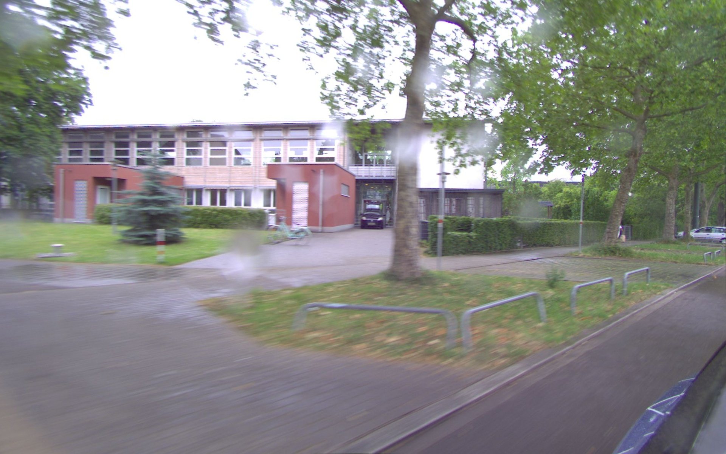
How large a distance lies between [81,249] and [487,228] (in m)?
15.5

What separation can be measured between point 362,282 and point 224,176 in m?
26.9

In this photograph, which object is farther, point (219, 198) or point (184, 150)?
point (219, 198)

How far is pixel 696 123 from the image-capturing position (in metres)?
21.6

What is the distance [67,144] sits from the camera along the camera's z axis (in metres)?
34.9

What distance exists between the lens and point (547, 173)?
676 inches

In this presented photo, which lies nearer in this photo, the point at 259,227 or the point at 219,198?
the point at 259,227

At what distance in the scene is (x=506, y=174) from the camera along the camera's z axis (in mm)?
46057

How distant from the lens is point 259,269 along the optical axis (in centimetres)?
988

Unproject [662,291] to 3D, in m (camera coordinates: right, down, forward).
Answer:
(6.51, 1.41, 8.04)

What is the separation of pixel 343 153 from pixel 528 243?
15.7 metres

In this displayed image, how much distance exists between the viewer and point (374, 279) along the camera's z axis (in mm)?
7968

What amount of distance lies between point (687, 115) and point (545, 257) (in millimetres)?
15789

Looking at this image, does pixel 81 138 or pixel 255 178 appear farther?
pixel 81 138

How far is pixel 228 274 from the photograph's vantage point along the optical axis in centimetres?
897

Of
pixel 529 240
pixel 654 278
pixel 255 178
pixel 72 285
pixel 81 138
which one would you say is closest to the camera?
pixel 72 285

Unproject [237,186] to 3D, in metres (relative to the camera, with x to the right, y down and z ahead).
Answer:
(-10.15, -2.95, 31.62)

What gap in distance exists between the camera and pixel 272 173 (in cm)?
2276

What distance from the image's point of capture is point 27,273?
27.7 ft

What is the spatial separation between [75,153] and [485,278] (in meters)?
44.7

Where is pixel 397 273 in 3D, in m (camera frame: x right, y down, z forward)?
(0.85, 1.05, 8.04)

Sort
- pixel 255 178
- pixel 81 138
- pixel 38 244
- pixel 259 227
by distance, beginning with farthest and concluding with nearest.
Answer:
pixel 81 138, pixel 255 178, pixel 259 227, pixel 38 244

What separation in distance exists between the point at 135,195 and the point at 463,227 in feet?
44.7
